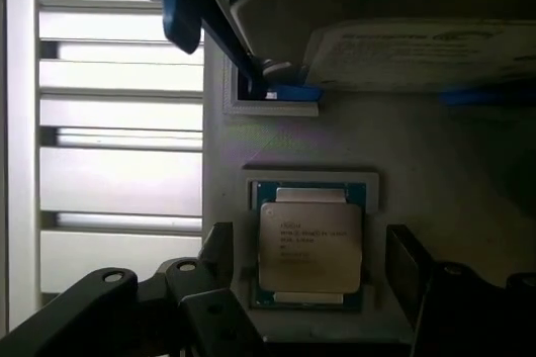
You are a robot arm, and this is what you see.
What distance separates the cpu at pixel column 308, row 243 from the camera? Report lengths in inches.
roughly 6.4 in

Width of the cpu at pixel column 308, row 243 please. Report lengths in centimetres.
roughly 4.3 cm

